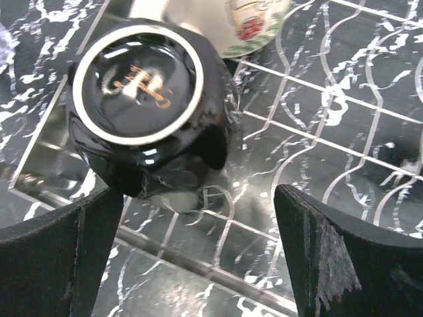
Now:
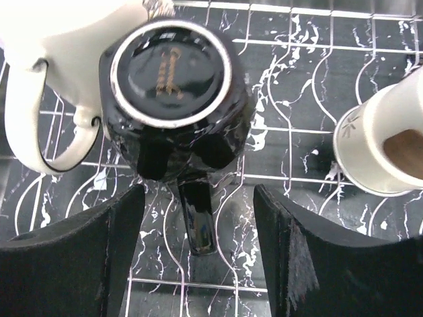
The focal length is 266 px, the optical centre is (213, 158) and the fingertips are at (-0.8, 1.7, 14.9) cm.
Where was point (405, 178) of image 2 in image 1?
out of view
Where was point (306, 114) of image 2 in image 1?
[392, 105]
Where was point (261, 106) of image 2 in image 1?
[347, 83]
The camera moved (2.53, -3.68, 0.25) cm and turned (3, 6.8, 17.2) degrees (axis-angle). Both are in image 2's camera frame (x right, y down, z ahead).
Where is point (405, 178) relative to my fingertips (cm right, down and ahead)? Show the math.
Match in image 1: out of view, so can't triangulate
Depth: about 16.1 cm
Right of the camera: about 11.8 cm
Down from the camera: about 1.2 cm
From the fingertips = (right, down, depth) - fingertips = (11.8, 1.2, 16.1) - (-0.8, 1.7, 14.9) = (12.6, -0.5, 1.2) cm
Would closing now pinch that exact spot? no
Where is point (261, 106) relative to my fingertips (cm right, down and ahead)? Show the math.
Match in image 1: (347, 83)
Lens distortion: small
With the camera's turn undone = (347, 83) rotated by (-3, -6.8, -17.2) degrees = (284, 71)
Shift in y = 71 - 106 = -35 px
Pixels from centre = 71 - 158 = -87 px
Depth = (focal length * move down - pixels from centre * move ahead) / shift = (266 * (-3.68) - (-87) * 0.25) / (-35) = (-978.88 - (-21.75)) / (-35) = -957.13 / (-35) = 27.3 cm
Right of the camera = (x - centre x) * depth / focal length = (261 - 213) * 27.3 / 266 = 4.9 cm
Down from the camera = (y - centre y) * depth / focal length = (106 - 158) * 27.3 / 266 = -5.3 cm
From the fingertips = (right, down, depth) - fingertips = (4.9, -5.3, 27.3) - (-0.8, 1.7, 14.9) = (5.7, -7.0, 12.4) cm
Would closing now pinch that exact spot? no
